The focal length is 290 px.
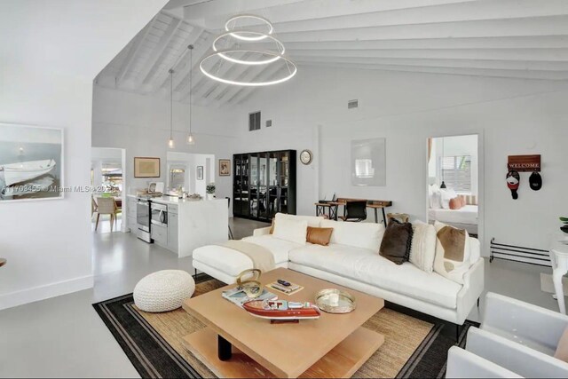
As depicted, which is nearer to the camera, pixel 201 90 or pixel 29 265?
pixel 29 265

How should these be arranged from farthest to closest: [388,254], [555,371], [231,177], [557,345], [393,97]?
[231,177]
[393,97]
[388,254]
[557,345]
[555,371]

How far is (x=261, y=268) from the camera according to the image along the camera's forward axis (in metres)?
3.25

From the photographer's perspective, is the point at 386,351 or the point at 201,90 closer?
the point at 386,351

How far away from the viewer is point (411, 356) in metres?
2.19

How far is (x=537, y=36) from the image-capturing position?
3.33m

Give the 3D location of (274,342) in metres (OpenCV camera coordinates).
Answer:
(-0.06, 0.94, 1.76)

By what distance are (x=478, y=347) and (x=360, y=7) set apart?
386 centimetres

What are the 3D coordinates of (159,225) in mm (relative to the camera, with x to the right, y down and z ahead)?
(-2391, 681, 5500)

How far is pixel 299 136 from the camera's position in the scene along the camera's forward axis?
7879 mm

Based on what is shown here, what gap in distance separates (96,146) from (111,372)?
6.15 metres

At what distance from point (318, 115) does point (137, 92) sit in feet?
15.5

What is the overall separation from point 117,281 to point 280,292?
2497mm

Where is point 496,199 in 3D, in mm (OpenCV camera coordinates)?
(3647, 167, 4922)

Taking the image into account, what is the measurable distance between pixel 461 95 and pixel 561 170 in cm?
195

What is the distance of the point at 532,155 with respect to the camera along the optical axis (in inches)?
179

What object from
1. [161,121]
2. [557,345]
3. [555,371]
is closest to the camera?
[555,371]

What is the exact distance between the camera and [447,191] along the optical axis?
26.1 ft

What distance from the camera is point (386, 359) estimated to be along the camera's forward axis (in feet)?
7.02

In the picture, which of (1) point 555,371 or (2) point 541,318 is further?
(2) point 541,318

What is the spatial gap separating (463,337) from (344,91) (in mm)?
5768

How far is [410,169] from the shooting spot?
595 centimetres

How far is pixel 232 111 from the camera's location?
958 cm
